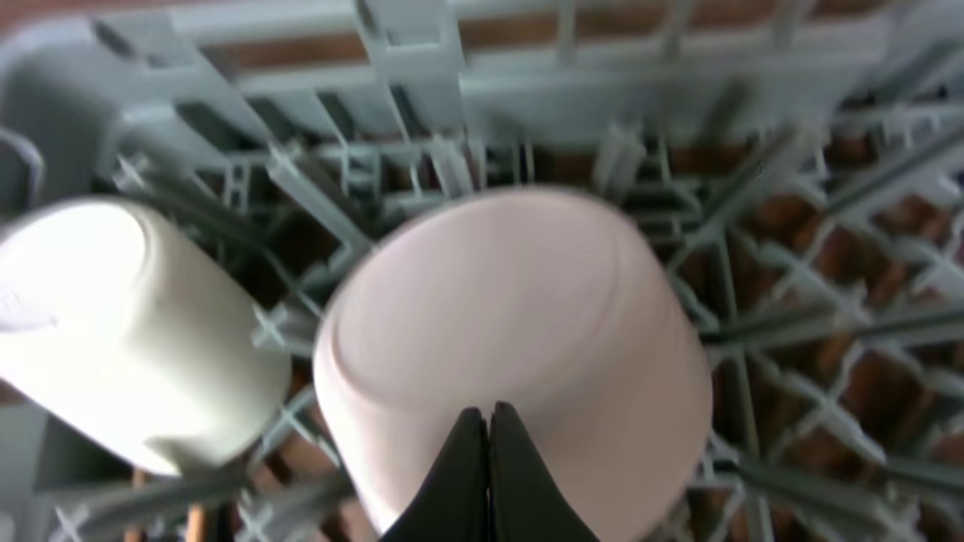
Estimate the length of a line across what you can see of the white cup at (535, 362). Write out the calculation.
Physical span ≈ 10.6 cm
Opposite edges: (315, 354), (708, 370)
Span in the image = √((708 − 315)² + (370 − 354)²) = 393 px
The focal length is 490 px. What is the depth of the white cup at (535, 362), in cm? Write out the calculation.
Depth = focal length × physical span / span in the image = 490 × 10.6 / 393 = 13.2 cm
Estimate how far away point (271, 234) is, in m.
0.231
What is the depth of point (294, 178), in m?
0.159
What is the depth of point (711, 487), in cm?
18.6
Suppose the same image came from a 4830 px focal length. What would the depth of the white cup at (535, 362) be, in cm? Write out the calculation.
Depth = focal length × physical span / span in the image = 4830 × 10.6 / 393 = 130.3 cm
